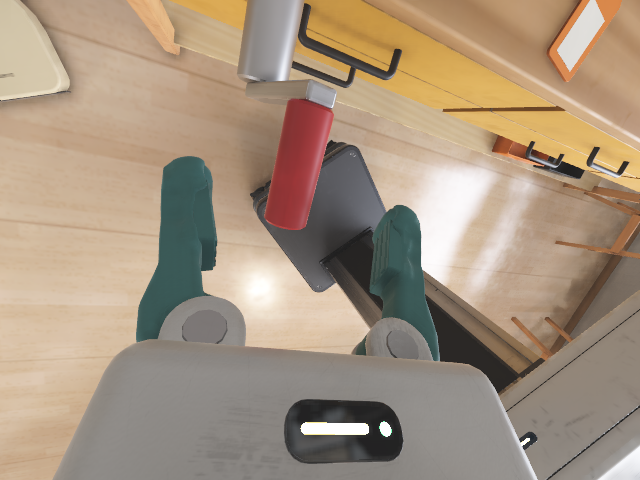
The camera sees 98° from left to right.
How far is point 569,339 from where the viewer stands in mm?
2137

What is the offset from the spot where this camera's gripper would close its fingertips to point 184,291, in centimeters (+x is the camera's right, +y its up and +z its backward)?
(-2.5, -2.9, 5.3)

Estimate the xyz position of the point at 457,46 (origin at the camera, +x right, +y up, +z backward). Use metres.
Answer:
(0.121, 0.170, -0.244)

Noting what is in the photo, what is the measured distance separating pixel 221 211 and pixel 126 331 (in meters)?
0.650

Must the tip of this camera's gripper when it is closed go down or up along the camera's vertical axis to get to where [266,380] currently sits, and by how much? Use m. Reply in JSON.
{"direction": "down", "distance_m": 0.039}

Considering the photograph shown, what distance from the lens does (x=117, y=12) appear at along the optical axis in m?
0.777

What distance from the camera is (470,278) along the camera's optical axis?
5.798 ft

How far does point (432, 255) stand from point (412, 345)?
5.311 feet

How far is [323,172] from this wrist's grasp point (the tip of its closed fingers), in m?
0.808

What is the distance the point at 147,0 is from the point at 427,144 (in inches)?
44.68

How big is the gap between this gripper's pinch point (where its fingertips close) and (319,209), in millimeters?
834

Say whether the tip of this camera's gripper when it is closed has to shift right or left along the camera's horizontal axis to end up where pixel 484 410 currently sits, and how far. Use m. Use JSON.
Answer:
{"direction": "right", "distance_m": 0.039}

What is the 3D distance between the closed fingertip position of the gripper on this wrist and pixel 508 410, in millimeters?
300

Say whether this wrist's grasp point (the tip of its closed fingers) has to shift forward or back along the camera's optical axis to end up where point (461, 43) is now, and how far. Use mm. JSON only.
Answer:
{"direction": "forward", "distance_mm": 115}

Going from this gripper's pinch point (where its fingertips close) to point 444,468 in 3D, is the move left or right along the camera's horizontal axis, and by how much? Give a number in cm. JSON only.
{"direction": "right", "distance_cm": 2.7}

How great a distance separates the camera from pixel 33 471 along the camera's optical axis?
4.164 ft

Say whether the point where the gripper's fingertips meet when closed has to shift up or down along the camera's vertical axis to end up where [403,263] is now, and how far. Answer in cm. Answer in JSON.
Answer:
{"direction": "down", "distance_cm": 2.5}

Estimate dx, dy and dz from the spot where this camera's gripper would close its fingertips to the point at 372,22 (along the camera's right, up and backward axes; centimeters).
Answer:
(5.8, 18.9, -14.0)

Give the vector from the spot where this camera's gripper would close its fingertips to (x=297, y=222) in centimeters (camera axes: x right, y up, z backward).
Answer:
(-0.2, -0.9, -0.1)

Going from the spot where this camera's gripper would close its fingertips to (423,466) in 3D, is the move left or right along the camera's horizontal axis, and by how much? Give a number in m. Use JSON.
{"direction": "right", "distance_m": 0.024}
